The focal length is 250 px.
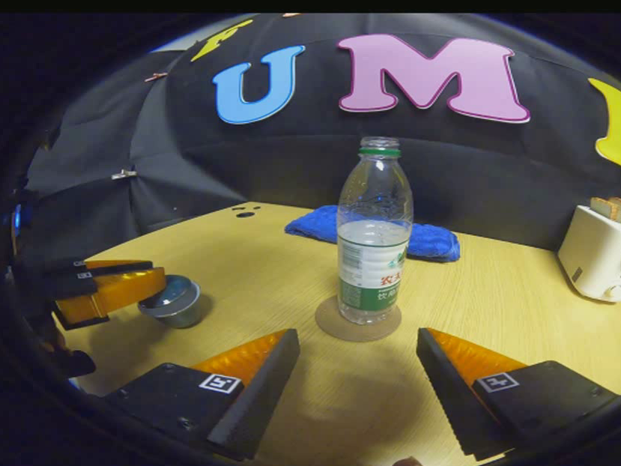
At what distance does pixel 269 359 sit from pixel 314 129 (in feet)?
1.796

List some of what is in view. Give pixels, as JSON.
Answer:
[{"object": "teacup", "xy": [176, 302]}, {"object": "water bottle", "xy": [374, 231]}]

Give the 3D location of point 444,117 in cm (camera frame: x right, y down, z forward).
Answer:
(24.1, -26.6, 38.0)

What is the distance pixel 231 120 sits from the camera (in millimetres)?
610

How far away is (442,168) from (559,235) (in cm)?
33.9

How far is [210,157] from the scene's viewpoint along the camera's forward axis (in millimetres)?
729

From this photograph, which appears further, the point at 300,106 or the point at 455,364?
the point at 300,106

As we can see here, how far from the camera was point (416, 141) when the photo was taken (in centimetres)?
43.8

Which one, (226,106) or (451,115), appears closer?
(451,115)

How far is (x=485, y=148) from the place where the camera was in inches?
14.55

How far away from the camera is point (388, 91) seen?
0.400 meters

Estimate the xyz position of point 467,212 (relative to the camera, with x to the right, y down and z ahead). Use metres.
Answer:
(0.341, -0.064, 0.464)

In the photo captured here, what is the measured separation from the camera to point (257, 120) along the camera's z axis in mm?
575

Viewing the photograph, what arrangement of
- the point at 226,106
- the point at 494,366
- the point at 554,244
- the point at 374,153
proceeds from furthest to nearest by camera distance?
the point at 226,106 > the point at 554,244 > the point at 374,153 > the point at 494,366

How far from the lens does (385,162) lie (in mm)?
182

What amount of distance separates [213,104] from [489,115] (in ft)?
2.367

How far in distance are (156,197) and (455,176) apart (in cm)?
99.3

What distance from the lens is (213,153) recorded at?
2.344 feet
